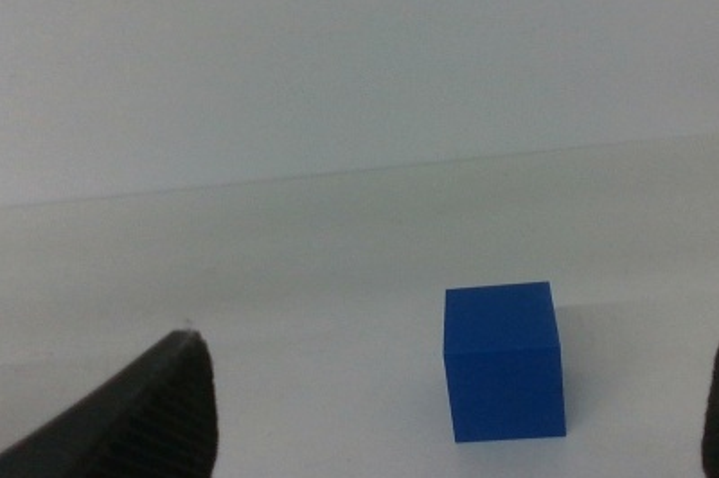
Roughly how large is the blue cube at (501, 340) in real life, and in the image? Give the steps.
Real size ~ 6.7 cm
Edges: (498, 287), (508, 439)
Size in pixels = sqrt((508 - 498)**2 + (439 - 287)**2) = 152 px
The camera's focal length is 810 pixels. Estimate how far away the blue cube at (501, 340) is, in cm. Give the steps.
Depth = focal length * real size / size in pixels = 810 * 6.7 / 152 = 35.7 cm
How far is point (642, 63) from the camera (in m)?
0.635
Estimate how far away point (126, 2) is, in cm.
62.1
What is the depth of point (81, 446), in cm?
8.3
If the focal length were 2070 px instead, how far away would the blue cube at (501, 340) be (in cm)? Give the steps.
Depth = focal length * real size / size in pixels = 2070 * 6.7 / 152 = 91.2 cm
